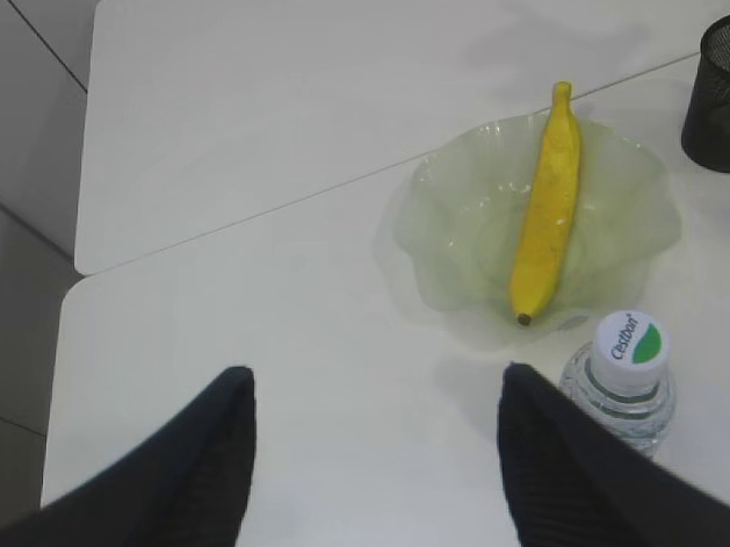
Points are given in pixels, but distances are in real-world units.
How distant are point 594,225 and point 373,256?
197 mm

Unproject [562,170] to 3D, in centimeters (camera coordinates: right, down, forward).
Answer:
(16.6, -8.7, 48.1)

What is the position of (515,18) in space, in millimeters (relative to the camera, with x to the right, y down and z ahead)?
(178, -301, 669)

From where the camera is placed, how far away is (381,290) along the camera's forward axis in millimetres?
519

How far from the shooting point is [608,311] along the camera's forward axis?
434 millimetres

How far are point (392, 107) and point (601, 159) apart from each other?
0.248 m

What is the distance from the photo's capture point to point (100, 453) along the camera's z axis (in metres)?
0.509

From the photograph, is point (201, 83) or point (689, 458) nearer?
point (689, 458)

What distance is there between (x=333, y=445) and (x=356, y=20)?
553 mm

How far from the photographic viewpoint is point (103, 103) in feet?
2.612

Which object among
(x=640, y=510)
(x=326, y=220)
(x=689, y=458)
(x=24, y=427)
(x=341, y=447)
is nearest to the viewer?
(x=640, y=510)

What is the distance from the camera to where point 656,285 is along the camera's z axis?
0.457 meters

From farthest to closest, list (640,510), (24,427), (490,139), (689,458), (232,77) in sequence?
(24,427)
(232,77)
(490,139)
(689,458)
(640,510)

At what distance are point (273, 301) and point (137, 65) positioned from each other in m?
0.497

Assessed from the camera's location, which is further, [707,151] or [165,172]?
[165,172]

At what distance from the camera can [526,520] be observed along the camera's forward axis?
0.105 m

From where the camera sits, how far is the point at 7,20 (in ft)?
3.123

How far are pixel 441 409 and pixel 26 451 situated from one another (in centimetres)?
110.8

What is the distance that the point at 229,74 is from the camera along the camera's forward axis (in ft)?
2.482

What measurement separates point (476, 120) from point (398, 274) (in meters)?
0.200

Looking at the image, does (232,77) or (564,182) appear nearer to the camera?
(564,182)

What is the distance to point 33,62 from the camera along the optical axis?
3.350 feet

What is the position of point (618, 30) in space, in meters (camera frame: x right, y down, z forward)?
(0.274, -0.263, 0.616)
